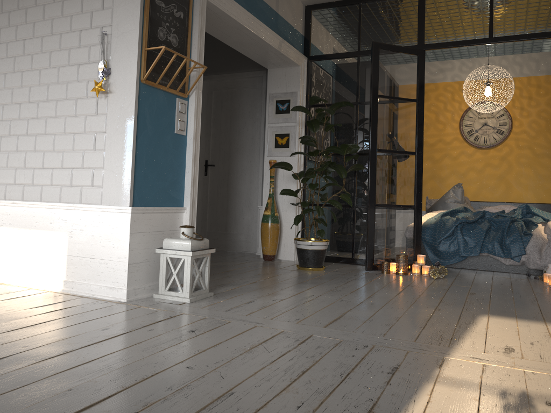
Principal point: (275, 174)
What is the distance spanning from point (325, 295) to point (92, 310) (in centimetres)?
158

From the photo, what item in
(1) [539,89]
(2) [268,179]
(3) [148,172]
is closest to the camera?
(3) [148,172]

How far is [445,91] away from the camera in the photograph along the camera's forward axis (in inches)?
295

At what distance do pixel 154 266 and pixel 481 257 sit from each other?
3.60m

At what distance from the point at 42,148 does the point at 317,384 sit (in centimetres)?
261

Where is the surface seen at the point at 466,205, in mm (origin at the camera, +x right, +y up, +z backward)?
(2557, -418, -6381)

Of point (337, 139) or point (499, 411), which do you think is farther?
point (337, 139)

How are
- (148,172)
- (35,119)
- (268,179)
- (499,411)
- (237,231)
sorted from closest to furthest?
1. (499,411)
2. (148,172)
3. (35,119)
4. (268,179)
5. (237,231)

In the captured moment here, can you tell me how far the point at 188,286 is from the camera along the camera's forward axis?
3.05 meters

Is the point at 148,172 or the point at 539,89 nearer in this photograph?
the point at 148,172

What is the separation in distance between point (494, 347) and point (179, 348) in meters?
1.50

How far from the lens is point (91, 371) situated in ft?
5.90

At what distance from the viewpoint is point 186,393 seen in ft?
5.33

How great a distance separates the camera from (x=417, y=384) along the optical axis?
1794 mm

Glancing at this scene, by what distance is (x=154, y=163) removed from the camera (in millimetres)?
3226

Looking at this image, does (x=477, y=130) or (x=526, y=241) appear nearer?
(x=526, y=241)

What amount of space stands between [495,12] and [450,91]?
2.74 m

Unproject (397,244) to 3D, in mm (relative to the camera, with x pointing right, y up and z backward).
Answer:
(1244, -716, -4839)

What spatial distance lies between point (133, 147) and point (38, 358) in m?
1.44

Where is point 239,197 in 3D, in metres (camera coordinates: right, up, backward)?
(-0.47, -0.30, -6.14)

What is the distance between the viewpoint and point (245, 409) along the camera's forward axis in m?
1.52

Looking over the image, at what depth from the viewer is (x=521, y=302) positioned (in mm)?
3451

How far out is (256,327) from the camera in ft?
8.20
